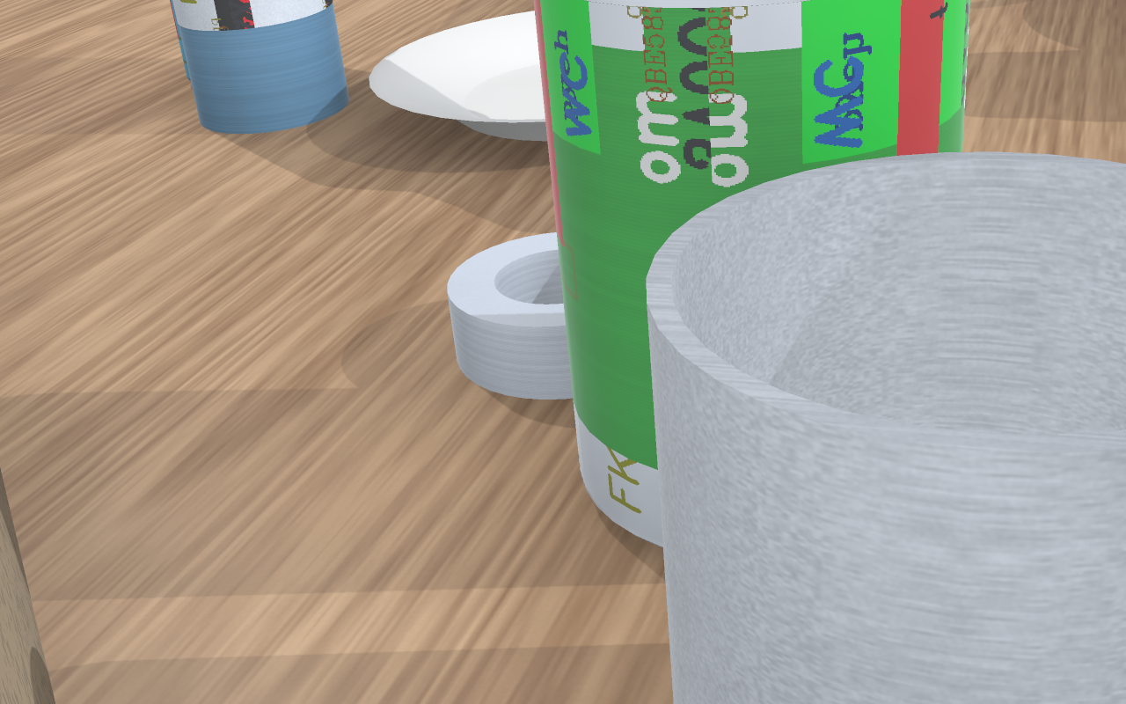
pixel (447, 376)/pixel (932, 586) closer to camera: Pixel (932, 586)
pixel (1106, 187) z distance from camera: 17.9 centimetres
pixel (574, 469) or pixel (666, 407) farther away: Pixel (574, 469)
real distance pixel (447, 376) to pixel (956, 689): 20.5 centimetres
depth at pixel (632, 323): 23.1 centimetres
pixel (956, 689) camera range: 13.5 centimetres
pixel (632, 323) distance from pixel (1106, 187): 8.2 centimetres
